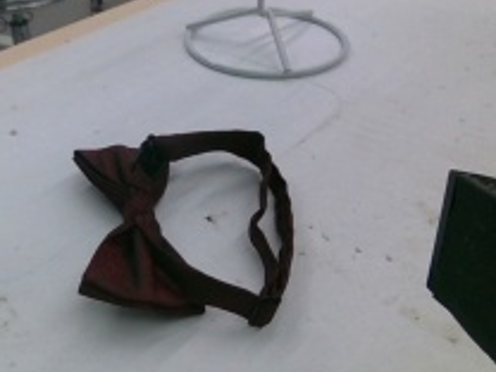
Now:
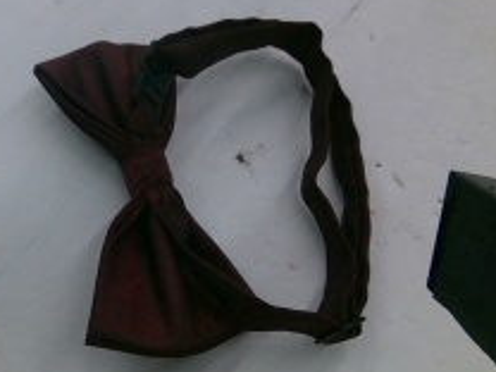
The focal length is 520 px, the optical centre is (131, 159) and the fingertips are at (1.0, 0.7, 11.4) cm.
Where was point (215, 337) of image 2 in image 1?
[171, 304]
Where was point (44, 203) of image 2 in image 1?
[67, 236]
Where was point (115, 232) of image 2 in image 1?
[109, 237]
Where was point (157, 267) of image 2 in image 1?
[135, 261]
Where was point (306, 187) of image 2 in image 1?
[251, 229]
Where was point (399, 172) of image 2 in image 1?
[326, 233]
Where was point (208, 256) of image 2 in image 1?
[173, 253]
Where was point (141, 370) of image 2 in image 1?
[118, 335]
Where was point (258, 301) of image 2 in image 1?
[202, 275]
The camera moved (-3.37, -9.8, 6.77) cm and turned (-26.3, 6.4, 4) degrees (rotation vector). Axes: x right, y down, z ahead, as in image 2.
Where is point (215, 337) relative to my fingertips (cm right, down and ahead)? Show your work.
Same point in image 1: (171, 304)
Lens distortion: small
With the camera's turn undone = (171, 304) rotated by (26.3, -6.4, -4) degrees = (113, 59)
Disparity in y = 59 − 337 = -278 px
Pixels from centre = 59 − 159 = -100 px
Depth = (focal length × move down − pixels from centre × move ahead) ÷ disparity = (520 × (-9.8) − (-100) × 6.77) ÷ (-278) = (-5096 − (-677)) ÷ (-278) = -4419 ÷ (-278) = 15.9 cm
Right of the camera = (x − centre x) × depth ÷ focal length = (215 − 131) × 15.9 ÷ 520 = 2.6 cm
Down from the camera = (y − centre y) × depth ÷ focal length = (337 − 159) × 15.9 ÷ 520 = 5.4 cm
Offset = (right, down, depth) − fingertips = (2.6, 5.4, 15.9) − (1.0, 0.7, 11.4) = (1.6, 4.7, 4.5) cm
Would the fingertips close on that exact spot? no
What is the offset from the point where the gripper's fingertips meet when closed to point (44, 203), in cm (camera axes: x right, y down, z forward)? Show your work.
Same point in image 1: (67, 236)
Lens distortion: small
With the camera's turn undone = (67, 236) rotated by (26.3, -6.4, -4) degrees = (-1, -3)
Disparity in y = -3 − 203 = -206 px
Pixels from centre = -3 − 159 = -162 px
Depth = (focal length × move down − pixels from centre × move ahead) ÷ disparity = (520 × (-9.8) − (-162) × 6.77) ÷ (-206) = (-5096 − (-1096.74)) ÷ (-206) = -3999.26 ÷ (-206) = 19.4 cm
Right of the camera = (x − centre x) × depth ÷ focal length = (44 − 131) × 19.4 ÷ 520 = -3.2 cm
Down from the camera = (y − centre y) × depth ÷ focal length = (203 − 159) × 19.4 ÷ 520 = 1.6 cm
Offset = (right, down, depth) − fingertips = (-3.2, 1.6, 19.4) − (1.0, 0.7, 11.4) = (-4.2, 0.9, 8.0) cm
Would the fingertips close on that exact spot? no
